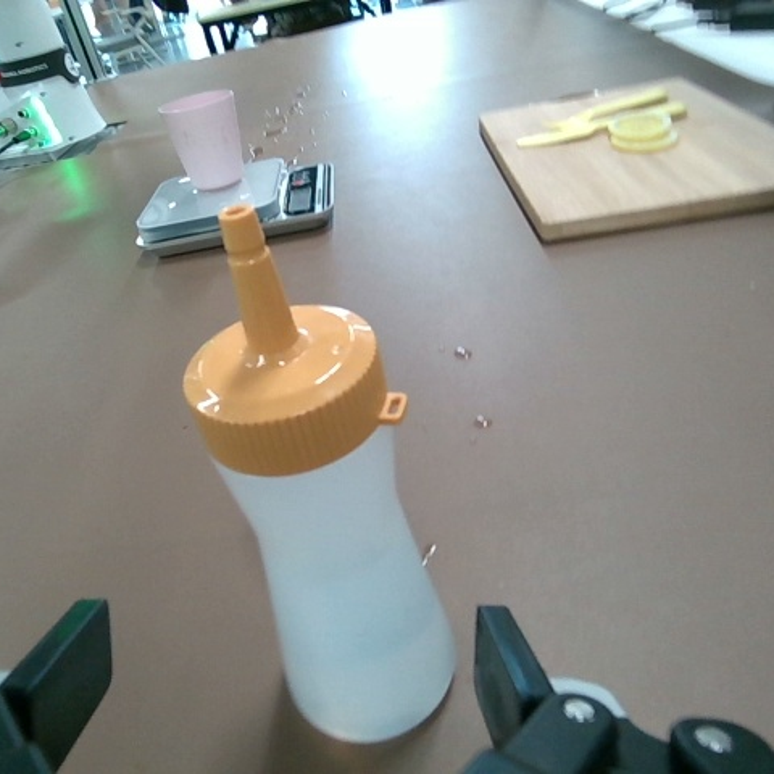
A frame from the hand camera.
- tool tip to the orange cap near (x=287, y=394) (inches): 2.4
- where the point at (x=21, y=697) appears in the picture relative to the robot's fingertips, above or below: below
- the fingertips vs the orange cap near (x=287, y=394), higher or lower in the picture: lower
